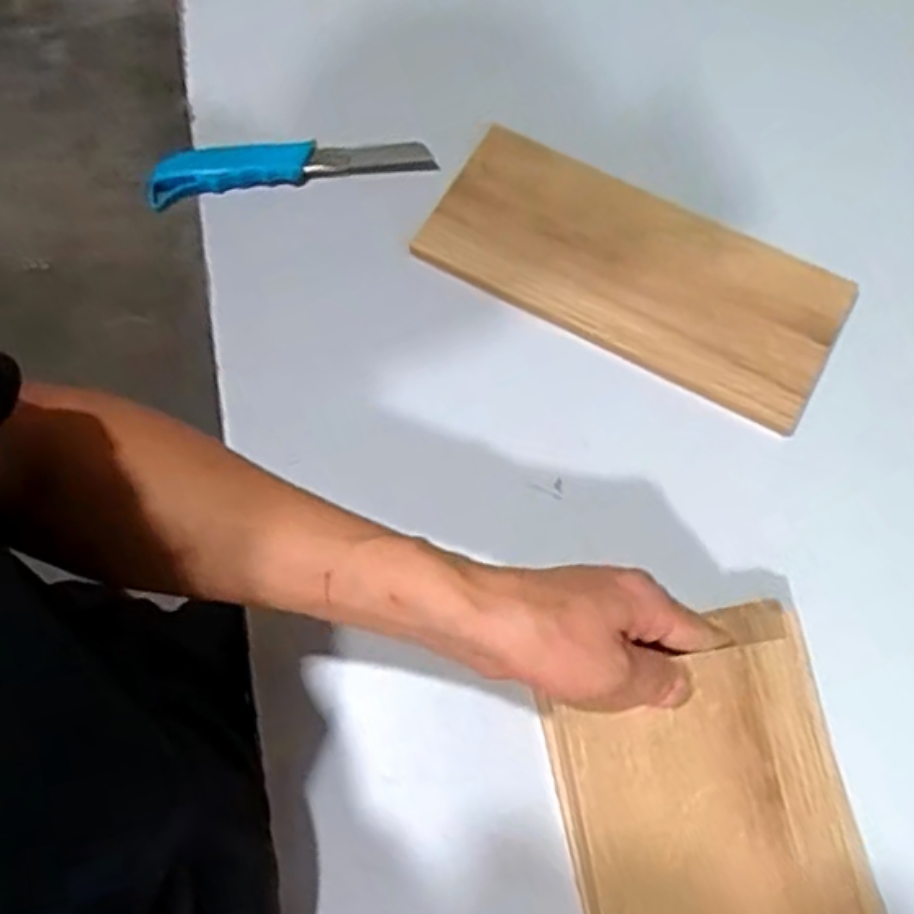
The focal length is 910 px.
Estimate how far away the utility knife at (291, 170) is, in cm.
68.9
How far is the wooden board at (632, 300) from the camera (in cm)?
66.1
